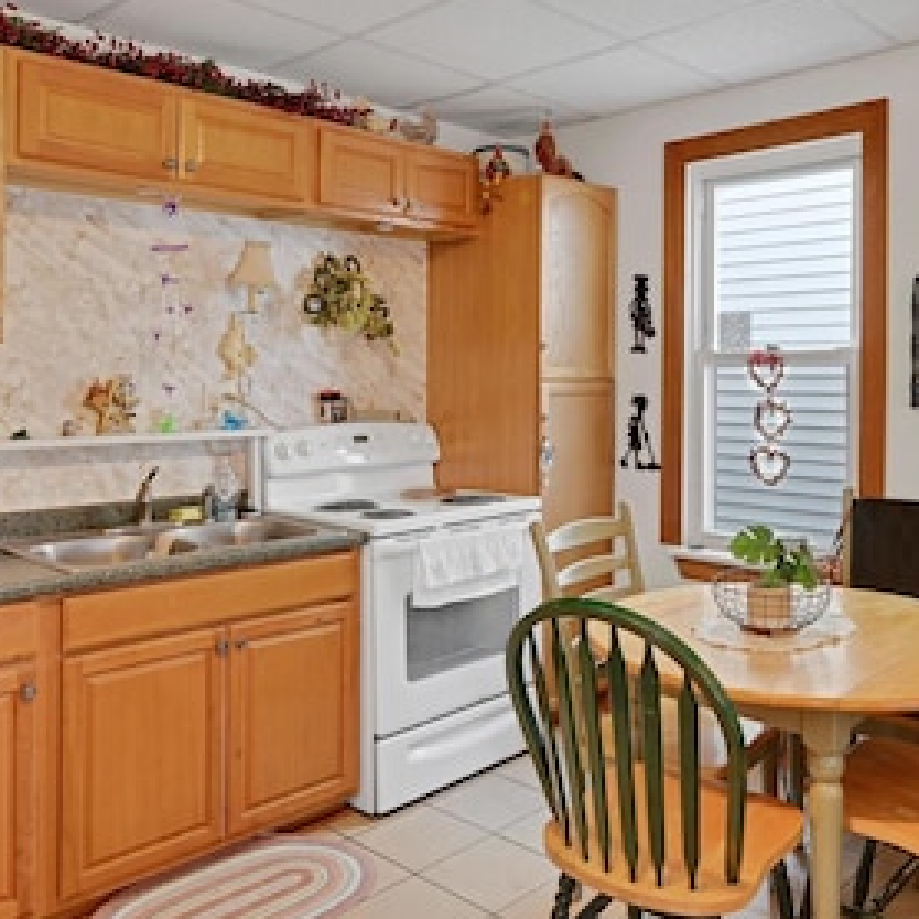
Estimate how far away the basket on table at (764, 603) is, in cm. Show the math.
Edges: (712, 595), (832, 602)
True span ≈ 29.5 cm
Span in the image = √((832 - 712)² + (602 - 595)²) = 120 px
Focal length ≈ 970 px
Distance = focal length · true span / span in the image = 970 · 29.5 / 120 = 238.5 cm
